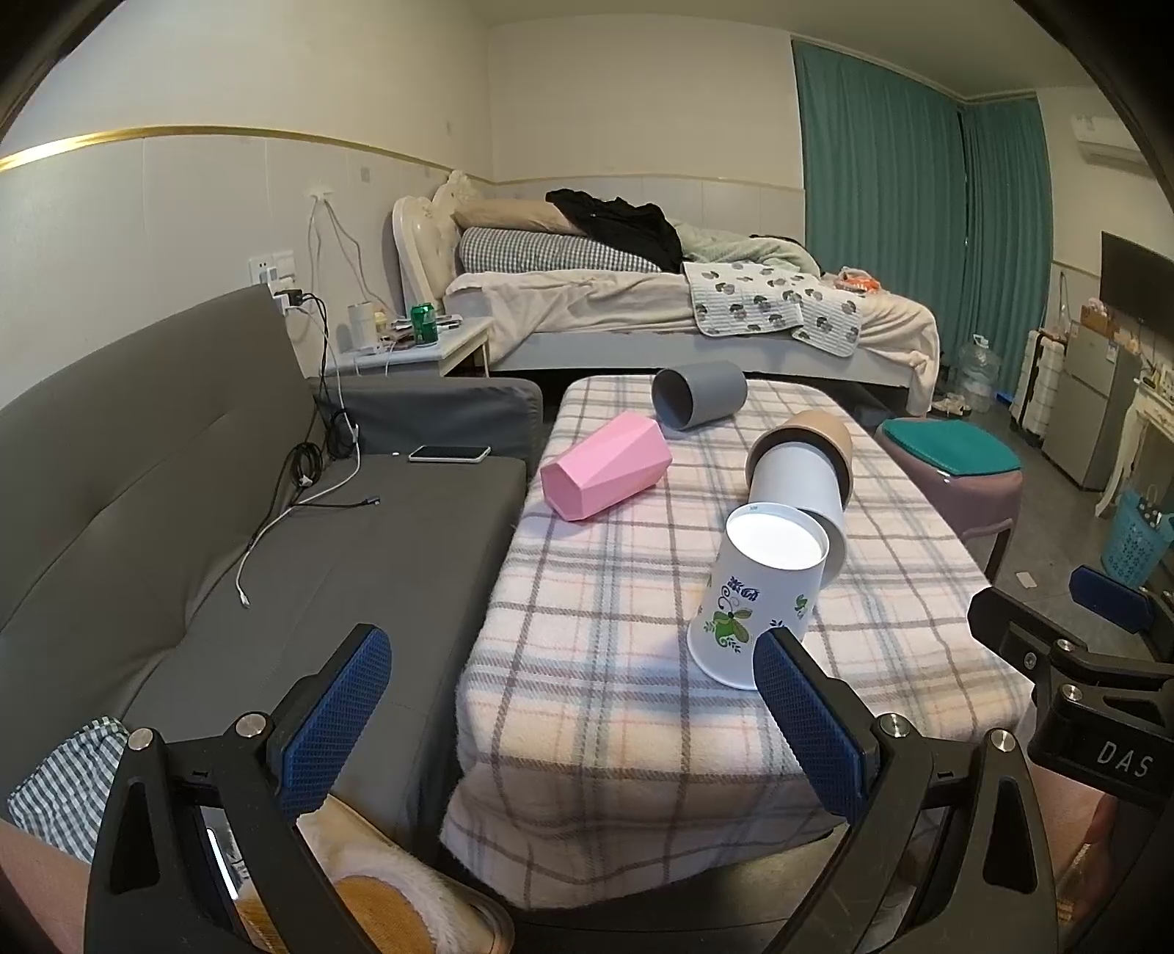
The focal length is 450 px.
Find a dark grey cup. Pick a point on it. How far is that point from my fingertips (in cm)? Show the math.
Where the fingertips would meet: pixel (570, 619), depth ≈ 13.1 cm
Dark grey cup: pixel (698, 397), depth ≈ 46.1 cm
Forward = object depth − fingertip depth = 46.1 − 13.1 = 33.0 cm
Right of the fingertips ≈ 13.6 cm
Down from the fingertips ≈ -14.6 cm
Total distance = √(forward² + right² + down²) = √(33.0² + 13.6² + (-14.6)²) = 38.6 cm
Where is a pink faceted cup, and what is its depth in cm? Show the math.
Location: (606, 467)
Opposite edges: (550, 506), (662, 432)
Size in pixels = √((662 − 550)² + (506 − 432)²) = 134 px
Actual size ≈ 11.0 cm
Depth = focal length × actual size / size in pixels = 450 × 11.0 / 134 = 36.9 cm
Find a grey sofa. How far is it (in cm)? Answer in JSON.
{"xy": [221, 514], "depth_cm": 61.1}
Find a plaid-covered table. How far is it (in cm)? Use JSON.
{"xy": [624, 661], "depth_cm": 24.1}
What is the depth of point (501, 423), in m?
0.901
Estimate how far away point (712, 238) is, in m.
1.865
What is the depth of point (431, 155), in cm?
155.1
